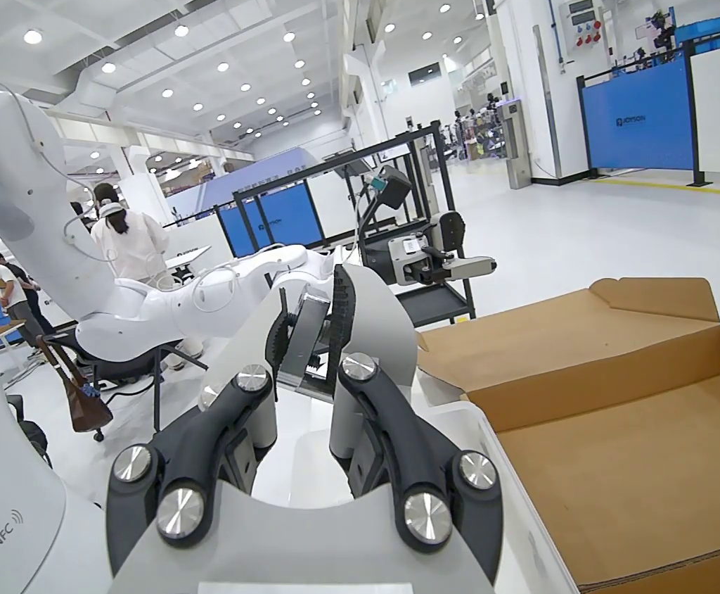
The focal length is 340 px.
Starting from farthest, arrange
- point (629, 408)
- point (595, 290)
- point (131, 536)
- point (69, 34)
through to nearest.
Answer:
point (69, 34) > point (595, 290) > point (629, 408) > point (131, 536)

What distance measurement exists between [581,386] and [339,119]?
19.784ft

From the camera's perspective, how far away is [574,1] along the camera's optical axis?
9.709 ft

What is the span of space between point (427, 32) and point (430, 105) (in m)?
1.08

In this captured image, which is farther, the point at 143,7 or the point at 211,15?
the point at 211,15

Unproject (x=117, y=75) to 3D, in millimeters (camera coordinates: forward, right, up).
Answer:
(4048, -3248, 2953)

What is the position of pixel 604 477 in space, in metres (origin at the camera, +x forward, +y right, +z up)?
(0.351, 0.239, -0.178)

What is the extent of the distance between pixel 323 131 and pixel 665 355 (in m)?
5.99

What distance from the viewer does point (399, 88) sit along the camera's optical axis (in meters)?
5.33

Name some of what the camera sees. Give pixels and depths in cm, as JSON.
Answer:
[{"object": "box", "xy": [624, 459], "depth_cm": 36.0}]

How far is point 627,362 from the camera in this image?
1.344 feet

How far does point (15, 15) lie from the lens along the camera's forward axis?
2561 mm

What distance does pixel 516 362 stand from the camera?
1.479 ft

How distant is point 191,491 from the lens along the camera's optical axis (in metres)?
0.06

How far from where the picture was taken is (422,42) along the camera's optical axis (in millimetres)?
5186

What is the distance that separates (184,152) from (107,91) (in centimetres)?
129.5

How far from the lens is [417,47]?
5.22 metres

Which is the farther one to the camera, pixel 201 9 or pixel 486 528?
pixel 201 9
